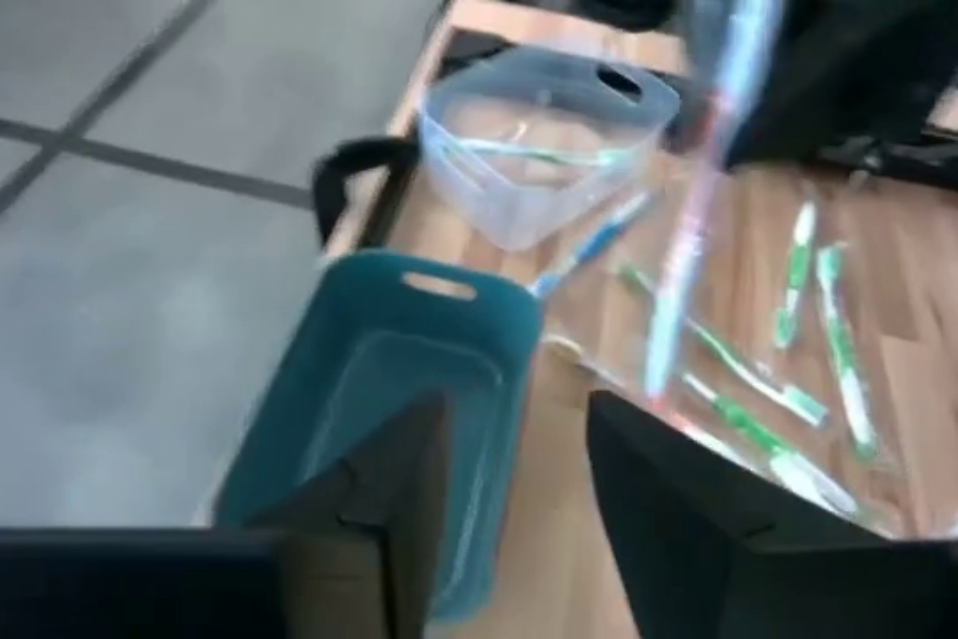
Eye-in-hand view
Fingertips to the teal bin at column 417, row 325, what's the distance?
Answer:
30.5 centimetres.
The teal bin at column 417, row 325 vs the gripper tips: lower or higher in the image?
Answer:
Higher.
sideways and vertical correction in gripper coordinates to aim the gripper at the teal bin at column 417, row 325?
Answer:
4.8 centimetres to the left, 8.5 centimetres down.
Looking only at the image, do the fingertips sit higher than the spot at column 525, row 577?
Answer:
Yes.
